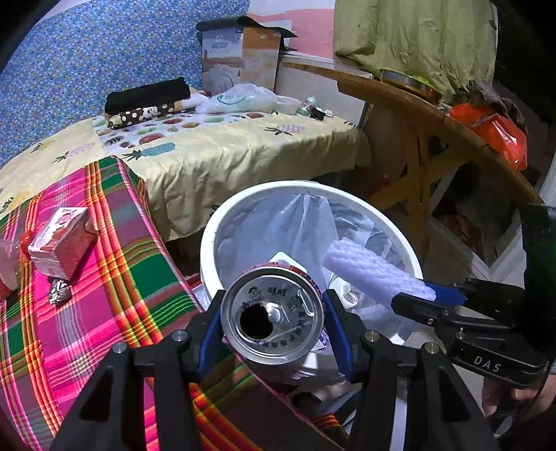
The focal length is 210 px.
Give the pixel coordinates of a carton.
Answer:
(60, 245)

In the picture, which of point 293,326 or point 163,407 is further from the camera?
point 293,326

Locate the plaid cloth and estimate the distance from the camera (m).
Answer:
(104, 278), 0.145 m

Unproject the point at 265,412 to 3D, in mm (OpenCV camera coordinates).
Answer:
(-6, 111, 104)

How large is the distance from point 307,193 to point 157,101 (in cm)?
91.0

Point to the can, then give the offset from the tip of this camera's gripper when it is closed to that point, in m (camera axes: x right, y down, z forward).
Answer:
(272, 313), offset (-0.001, -0.002, -0.039)

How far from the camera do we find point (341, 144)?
2.625 ft

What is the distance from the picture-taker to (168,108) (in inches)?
29.93

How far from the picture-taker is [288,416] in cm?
10.4

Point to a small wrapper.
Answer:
(58,292)

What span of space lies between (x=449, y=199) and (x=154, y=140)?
1.616 metres

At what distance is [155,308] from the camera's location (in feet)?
0.460

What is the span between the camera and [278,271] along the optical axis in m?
0.100

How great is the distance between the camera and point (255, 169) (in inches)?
23.47

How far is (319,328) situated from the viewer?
9.0cm

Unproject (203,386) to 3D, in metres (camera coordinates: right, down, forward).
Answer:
(-0.046, 0.095, 0.109)

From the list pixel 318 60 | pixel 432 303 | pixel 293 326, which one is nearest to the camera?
pixel 293 326

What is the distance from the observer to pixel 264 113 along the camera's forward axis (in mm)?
899

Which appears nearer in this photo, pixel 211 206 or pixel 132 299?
pixel 132 299

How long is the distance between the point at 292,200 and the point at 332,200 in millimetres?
59

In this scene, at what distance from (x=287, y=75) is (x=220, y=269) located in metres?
1.324
